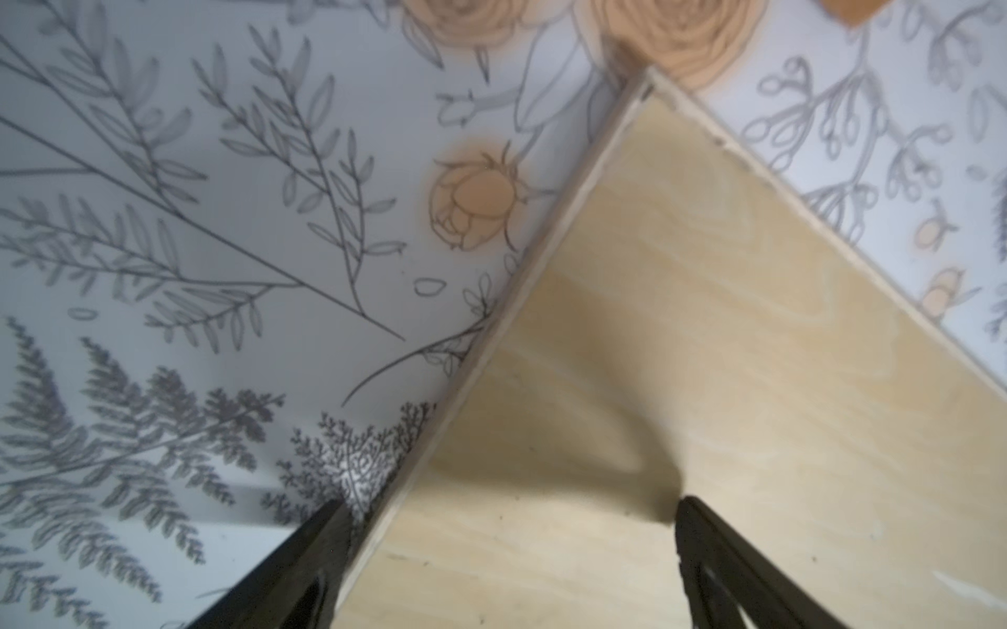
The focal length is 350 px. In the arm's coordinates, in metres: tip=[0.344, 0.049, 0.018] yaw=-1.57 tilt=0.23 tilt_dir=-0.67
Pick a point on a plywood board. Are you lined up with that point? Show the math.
Plywood board: pixel (700, 355)
Spot straight below the gripper: (507, 502)
Gap right in the picture ≈ 0.052 m
Gap up in the picture ≈ 0.038 m
Picture right, in the arm's axes = (cos(yaw), sin(yaw)) = (cos(-1.57), sin(-1.57)) = (0.001, -1.000)
Picture up, in the arm's axes = (-sin(yaw), cos(yaw)) = (1.000, 0.001)
Move = gap right * picture right + gap up * picture up = 0.052 * (0.001, -1.000) + 0.038 * (1.000, 0.001) = (0.038, -0.052) m
Goal = tip + move = (0.344, 0.049) + (0.038, -0.052) = (0.382, -0.003) m
Distance to move = sqrt(0.038^2 + (-0.052)^2) = 0.064 m
Lined up (within 0.02 m)? 0.064 >= 0.02, so no
